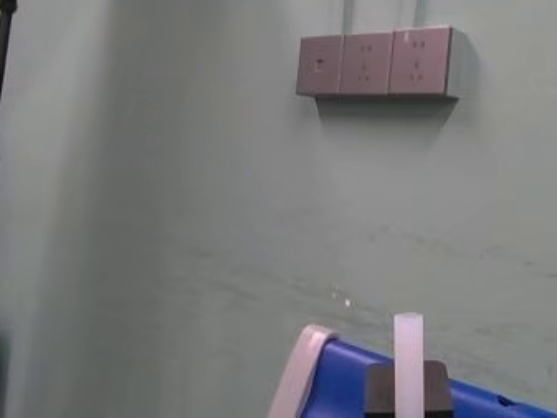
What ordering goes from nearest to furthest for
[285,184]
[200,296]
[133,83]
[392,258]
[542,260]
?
[542,260], [392,258], [285,184], [200,296], [133,83]

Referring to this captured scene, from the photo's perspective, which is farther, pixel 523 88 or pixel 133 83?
pixel 133 83

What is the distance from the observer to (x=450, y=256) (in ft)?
2.623

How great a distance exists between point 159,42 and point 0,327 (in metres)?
0.903

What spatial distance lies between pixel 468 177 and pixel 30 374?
124.2 cm

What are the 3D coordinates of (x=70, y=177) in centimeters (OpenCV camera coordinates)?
(-46.3, -7.4, 153.4)

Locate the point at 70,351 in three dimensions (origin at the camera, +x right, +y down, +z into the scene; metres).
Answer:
(-0.442, 0.302, 1.499)

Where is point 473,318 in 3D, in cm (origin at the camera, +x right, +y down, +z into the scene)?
(23.5, 13.2, 77.5)

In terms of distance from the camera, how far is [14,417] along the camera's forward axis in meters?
1.679

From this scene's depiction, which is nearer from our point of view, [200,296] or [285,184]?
[285,184]

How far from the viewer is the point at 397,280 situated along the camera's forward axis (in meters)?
0.860

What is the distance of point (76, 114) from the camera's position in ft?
5.015

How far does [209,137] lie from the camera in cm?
116.5

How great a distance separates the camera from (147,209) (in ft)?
4.256

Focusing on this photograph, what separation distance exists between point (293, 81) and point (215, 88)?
19.6 centimetres

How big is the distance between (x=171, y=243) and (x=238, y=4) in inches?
17.73

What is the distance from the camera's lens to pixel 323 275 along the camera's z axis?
957mm

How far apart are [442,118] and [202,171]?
19.75 inches

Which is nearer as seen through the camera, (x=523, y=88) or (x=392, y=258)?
(x=523, y=88)

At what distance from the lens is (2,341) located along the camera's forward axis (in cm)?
175.0

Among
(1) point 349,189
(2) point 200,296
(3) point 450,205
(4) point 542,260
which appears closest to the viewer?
(4) point 542,260

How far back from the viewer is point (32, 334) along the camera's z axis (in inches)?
64.41

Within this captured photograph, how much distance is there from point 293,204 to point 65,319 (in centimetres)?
74.6
